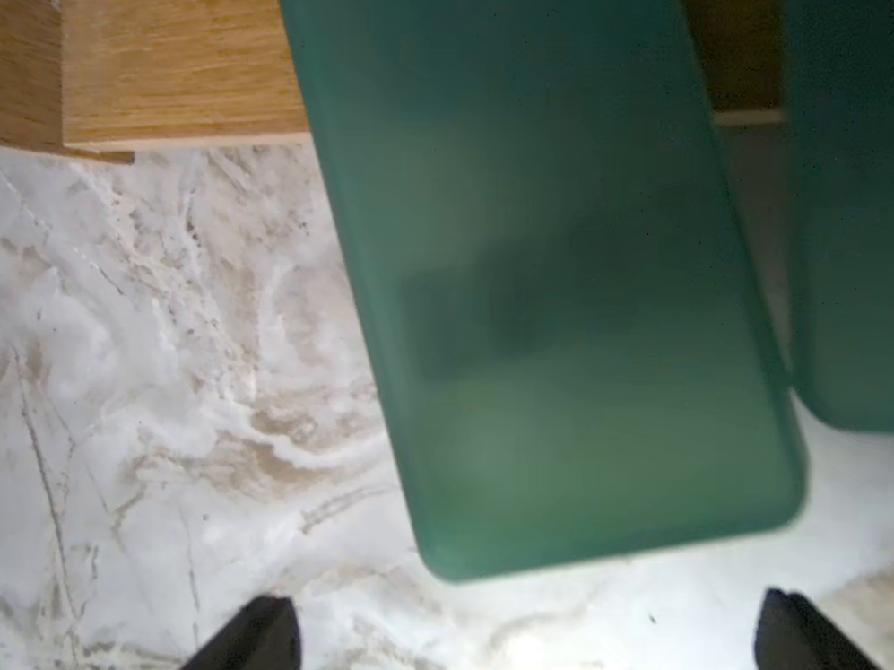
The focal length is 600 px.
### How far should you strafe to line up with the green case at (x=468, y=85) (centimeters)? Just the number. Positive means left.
1.1

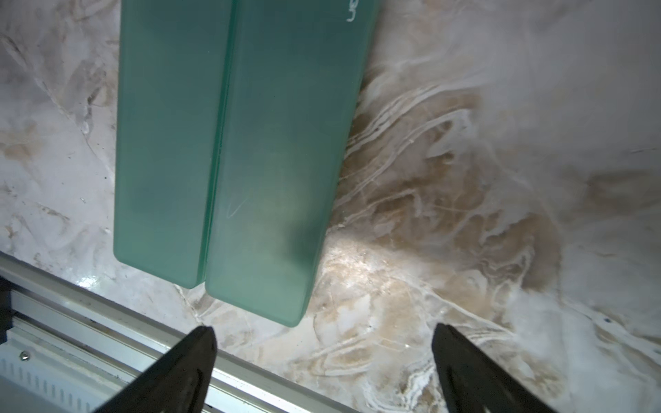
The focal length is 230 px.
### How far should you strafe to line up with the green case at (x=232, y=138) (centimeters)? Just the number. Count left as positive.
5.4

